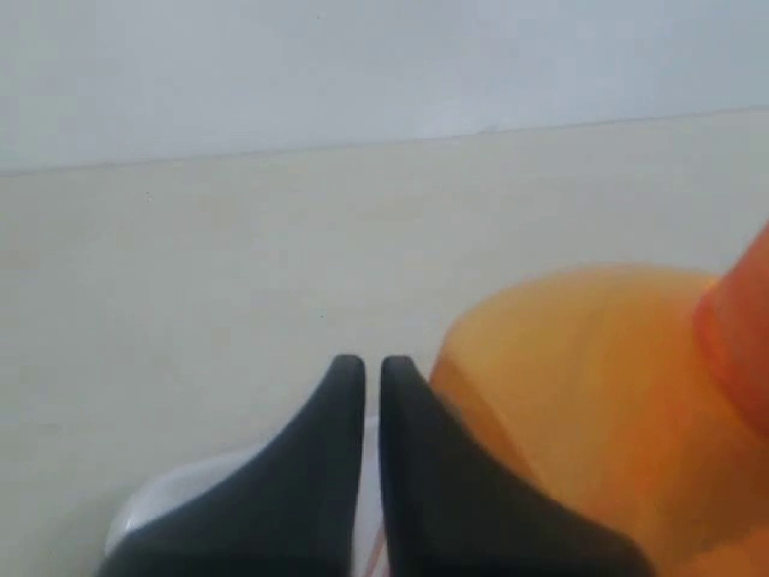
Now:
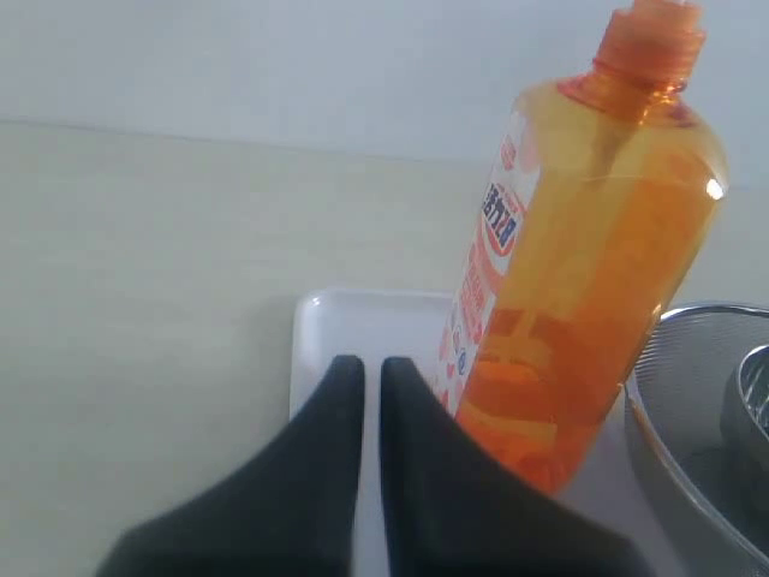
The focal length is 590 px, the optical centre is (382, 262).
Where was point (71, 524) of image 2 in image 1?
out of view
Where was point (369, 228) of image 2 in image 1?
[221, 307]
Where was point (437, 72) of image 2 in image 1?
[278, 37]
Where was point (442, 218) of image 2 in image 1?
[324, 257]
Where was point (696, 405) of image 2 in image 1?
out of view
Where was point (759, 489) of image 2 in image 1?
out of view
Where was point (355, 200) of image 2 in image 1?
[193, 253]
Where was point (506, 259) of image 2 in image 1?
out of view
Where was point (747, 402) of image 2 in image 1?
out of view
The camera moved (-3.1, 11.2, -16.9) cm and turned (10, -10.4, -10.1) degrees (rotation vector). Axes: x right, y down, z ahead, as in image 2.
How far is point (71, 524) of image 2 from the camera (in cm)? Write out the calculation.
Match in image 1: out of view, so can't triangulate
Depth ≈ 27.9 cm
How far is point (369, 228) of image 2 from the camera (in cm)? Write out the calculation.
Match in image 1: (221, 307)
Lens distortion: small
With the camera's turn undone = (221, 307) rotated by (-10, 10.4, 10.1) degrees = (315, 390)
Shift in y = 390 - 228 = 162 px
Pixels from centre = 390 - 262 = 128 px
Depth = (focal length · move down - pixels from centre · move ahead) / shift = (590 · 11.2 - 128 · (-16.9)) / 162 = (6608 - (-2163.2)) / 162 = 8771.2 / 162 = 54.1 cm
